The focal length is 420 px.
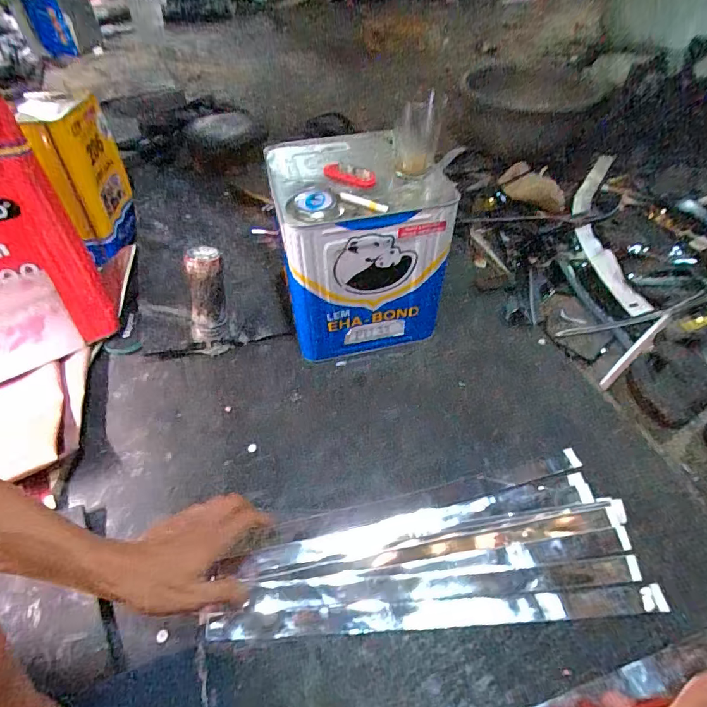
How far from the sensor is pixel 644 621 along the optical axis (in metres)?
0.460

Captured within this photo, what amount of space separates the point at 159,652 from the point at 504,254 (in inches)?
34.01

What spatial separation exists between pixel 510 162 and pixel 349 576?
43.33 inches

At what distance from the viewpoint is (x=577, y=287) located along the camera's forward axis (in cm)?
81.4

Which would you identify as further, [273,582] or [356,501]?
[356,501]

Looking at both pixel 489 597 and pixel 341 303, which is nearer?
pixel 489 597

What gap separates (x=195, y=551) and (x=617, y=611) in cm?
46.0

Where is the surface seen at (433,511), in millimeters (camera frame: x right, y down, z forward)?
(105, 208, 555)

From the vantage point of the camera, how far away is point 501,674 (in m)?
0.445

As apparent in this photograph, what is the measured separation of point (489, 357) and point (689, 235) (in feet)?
1.920

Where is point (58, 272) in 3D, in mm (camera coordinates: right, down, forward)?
(-429, -117, 613)

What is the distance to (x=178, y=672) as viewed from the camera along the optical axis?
0.446 meters

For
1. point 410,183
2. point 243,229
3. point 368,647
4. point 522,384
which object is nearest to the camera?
point 368,647

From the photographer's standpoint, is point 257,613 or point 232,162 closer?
point 257,613

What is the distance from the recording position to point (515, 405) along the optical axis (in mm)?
643

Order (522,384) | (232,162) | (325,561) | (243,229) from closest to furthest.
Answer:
(325,561) → (522,384) → (243,229) → (232,162)

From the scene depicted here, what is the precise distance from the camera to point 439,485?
572 mm

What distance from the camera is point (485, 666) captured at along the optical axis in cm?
45.0

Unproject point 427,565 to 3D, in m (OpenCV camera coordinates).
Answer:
(0.089, 0.258, 0.512)

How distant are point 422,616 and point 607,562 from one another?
0.745 ft

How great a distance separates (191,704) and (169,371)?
435 mm

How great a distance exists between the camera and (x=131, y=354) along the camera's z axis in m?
0.693

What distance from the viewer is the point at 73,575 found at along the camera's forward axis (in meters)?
0.346
